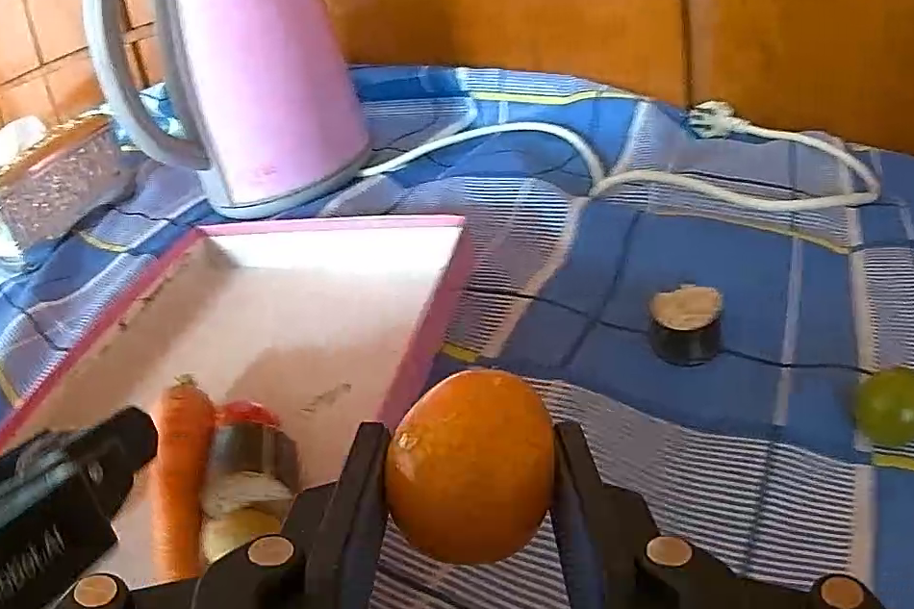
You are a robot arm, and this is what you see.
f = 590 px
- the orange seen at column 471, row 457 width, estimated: 1.2 inches
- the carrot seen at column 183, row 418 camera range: 8.4 inches
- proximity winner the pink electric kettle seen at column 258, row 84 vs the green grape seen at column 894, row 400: the green grape
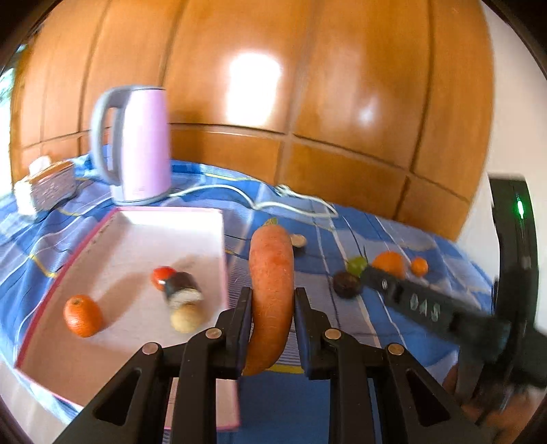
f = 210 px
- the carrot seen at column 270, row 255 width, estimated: 0.9 inches
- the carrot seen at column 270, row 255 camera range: 4.8 inches
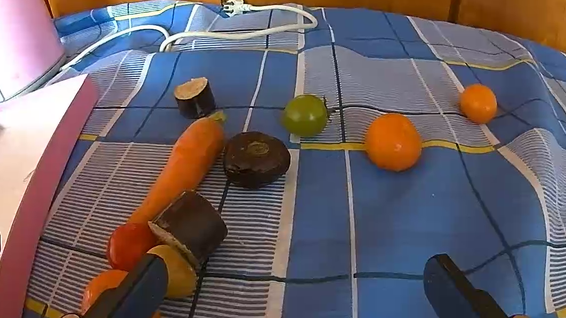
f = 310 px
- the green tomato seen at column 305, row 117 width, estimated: 1.3 inches
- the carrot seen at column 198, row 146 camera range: 7.9 inches
